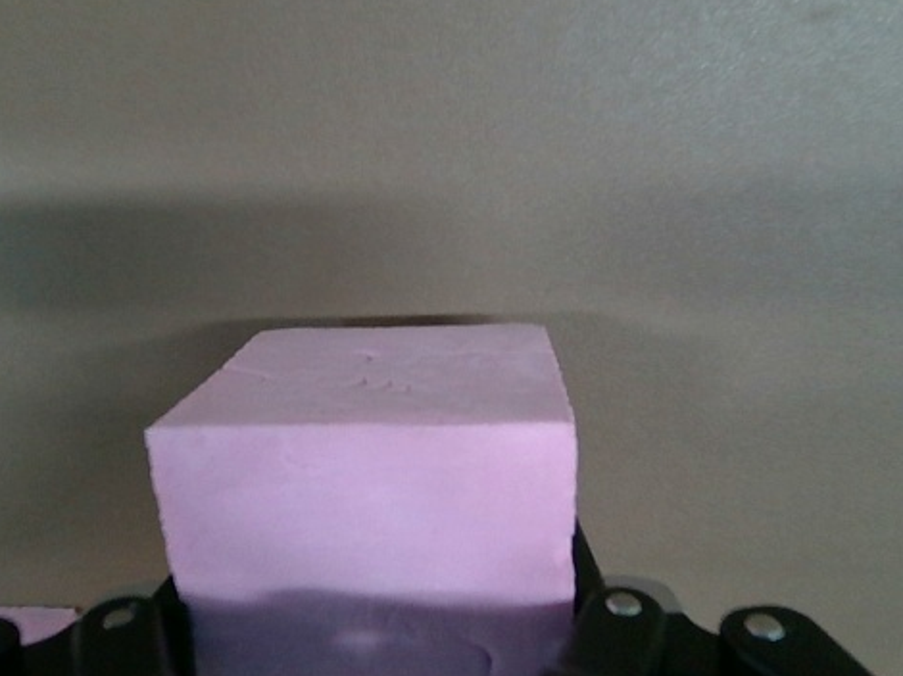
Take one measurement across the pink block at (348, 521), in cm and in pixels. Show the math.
Actual size ≈ 6.1 cm
Edges: (164, 526), (573, 517)
Size in the image = √((573 − 164)² + (526 − 517)²) = 409 px
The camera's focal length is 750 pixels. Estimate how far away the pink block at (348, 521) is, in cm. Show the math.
Depth = focal length × actual size / size in the image = 750 × 6.1 / 409 = 11.2 cm
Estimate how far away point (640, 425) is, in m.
0.200
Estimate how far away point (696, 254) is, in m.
0.191
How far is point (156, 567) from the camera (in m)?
0.212
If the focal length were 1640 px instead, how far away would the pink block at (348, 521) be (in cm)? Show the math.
Depth = focal length × actual size / size in the image = 1640 × 6.1 / 409 = 24.5 cm
